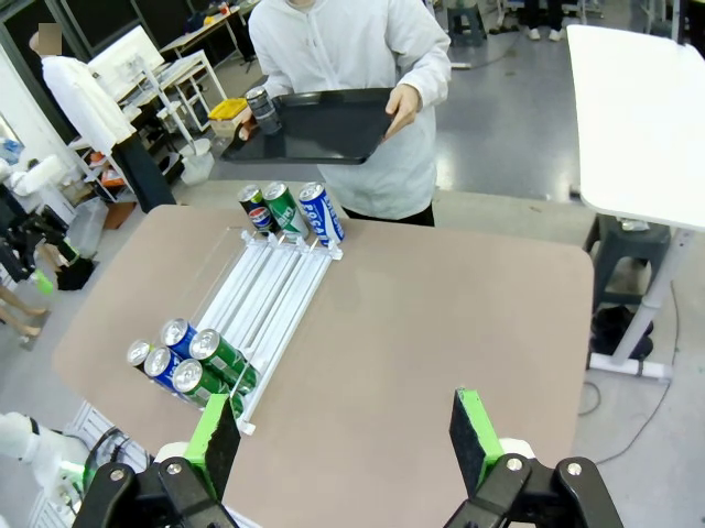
Q1. Distance of pixel <207, 336> from camera < 1 m?
A1. Yes.

Q2. Of pixel <455, 74> and pixel <106, 85>, which is a longer way from the camera?
A2. Pixel <455, 74>.

Q3. Estimate how far from the lens pixel <62, 206> is. Give it in metres. Round it.
A3. ~3.1 m.

Q4. Say the depth of pixel <239, 185>. Give it in metres. Round it.
A4. ~2.7 m.

Q5. What distance separates pixel <458, 130> from the camera (metres)? Round it.
A5. ~2.5 m.

